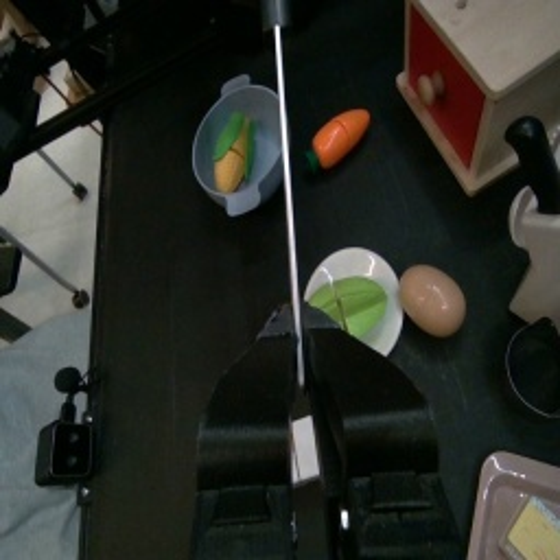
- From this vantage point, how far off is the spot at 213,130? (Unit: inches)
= 16.0
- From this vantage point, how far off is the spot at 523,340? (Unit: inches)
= 10.5
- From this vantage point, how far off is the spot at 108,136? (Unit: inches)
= 22.5
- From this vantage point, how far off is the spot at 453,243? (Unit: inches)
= 12.3
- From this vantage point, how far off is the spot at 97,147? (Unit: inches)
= 69.3
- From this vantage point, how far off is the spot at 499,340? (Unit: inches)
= 10.9
